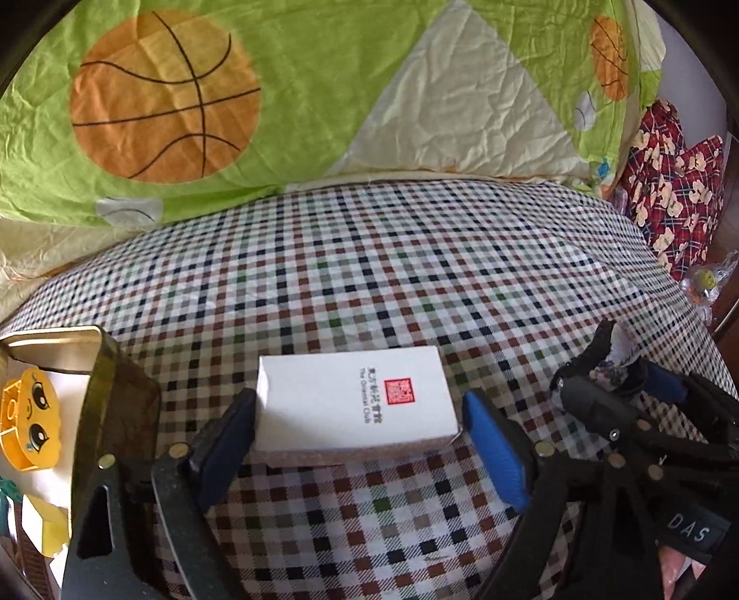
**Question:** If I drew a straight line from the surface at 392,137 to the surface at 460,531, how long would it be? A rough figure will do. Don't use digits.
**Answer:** twenty-eight centimetres

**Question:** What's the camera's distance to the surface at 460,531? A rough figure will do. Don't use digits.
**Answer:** nine centimetres

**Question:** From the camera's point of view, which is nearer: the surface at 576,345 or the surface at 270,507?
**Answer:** the surface at 270,507

